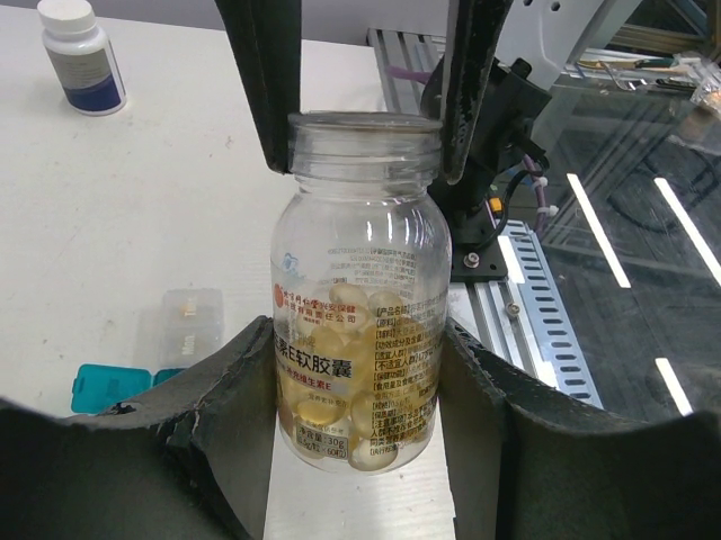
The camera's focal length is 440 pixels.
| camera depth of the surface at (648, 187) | 0.504 m. |
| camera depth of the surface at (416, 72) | 0.557 m. |
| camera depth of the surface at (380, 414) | 0.115 m. |
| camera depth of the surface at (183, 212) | 0.370 m. |
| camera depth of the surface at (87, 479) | 0.049 m. |
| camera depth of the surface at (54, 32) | 0.355 m. |
